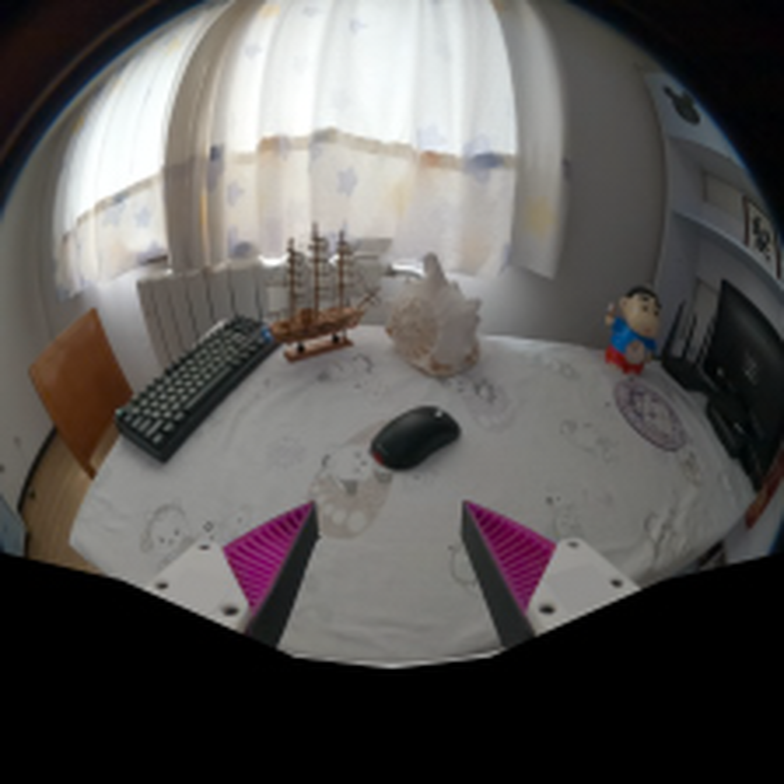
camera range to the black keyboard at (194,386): 0.395 metres
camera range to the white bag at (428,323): 0.505 metres
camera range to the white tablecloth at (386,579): 0.249 metres
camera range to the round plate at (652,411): 0.481 metres
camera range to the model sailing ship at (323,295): 0.496 metres
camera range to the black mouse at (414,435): 0.370 metres
